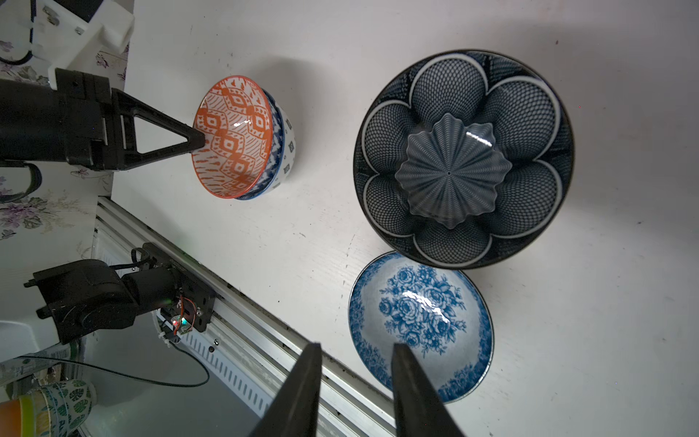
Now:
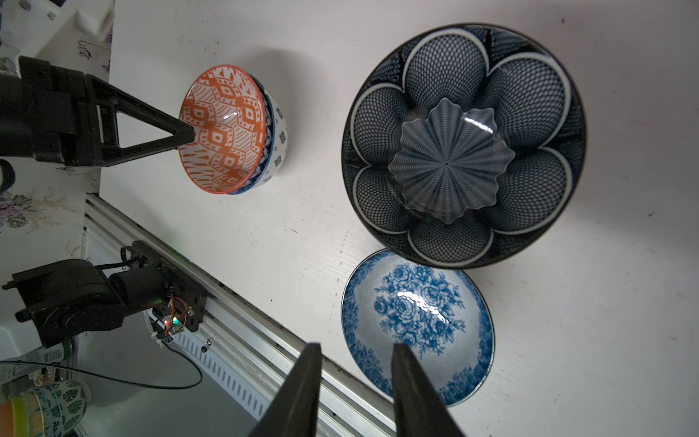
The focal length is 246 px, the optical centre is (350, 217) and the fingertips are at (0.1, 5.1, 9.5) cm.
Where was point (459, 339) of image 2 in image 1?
[460, 338]
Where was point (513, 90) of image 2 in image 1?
[510, 108]
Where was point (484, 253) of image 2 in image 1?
[483, 255]
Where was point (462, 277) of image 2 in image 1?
[463, 279]
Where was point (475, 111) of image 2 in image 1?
[475, 126]
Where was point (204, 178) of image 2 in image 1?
[214, 183]
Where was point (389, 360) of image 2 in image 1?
[390, 360]
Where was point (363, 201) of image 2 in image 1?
[372, 207]
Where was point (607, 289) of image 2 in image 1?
[600, 291]
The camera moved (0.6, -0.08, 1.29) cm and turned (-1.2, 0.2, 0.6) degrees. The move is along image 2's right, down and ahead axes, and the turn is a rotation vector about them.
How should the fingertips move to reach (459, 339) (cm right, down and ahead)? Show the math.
Same point in image 1: (460, 338)
Lens distortion: small
Without the rotation = (460, 338) rotated by (1.2, -0.2, -0.6) degrees = (459, 330)
Disparity in y = 330 - 339 = -9 px, too small to triangulate
Depth by eye ≈ 20.6 cm
Right of the camera ≈ 9.2 cm
Down from the camera ≈ 9.5 cm
From the fingertips = (right, down, depth) - fingertips = (9.2, 9.5, 20.6) - (0.1, 5.1, 9.5) = (9.1, 4.4, 11.1) cm
If I closed now, would that point be between the fingertips? no
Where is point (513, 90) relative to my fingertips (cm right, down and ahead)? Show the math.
Same point in image 1: (510, 108)
Lens distortion: small
Without the rotation = (510, 108) rotated by (1.2, -0.2, -0.6) degrees = (509, 100)
Disparity in y = 100 - 90 = 10 px
Pixels from centre = 100 - 217 = -117 px
Depth = (focal length · move down - pixels from centre · move ahead) / disparity = (246 · (-0.08) - (-117) · 1.29) / 10 = (-19.68 - (-150.93)) / 10 = 131.25 / 10 = 13.1 cm
Right of the camera ≈ 8.7 cm
Down from the camera ≈ -6.3 cm
From the fingertips = (right, down, depth) - fingertips = (8.7, -6.3, 13.1) - (0.1, 5.1, 9.5) = (8.6, -11.4, 3.6) cm
If I closed now, would that point be between the fingertips? no
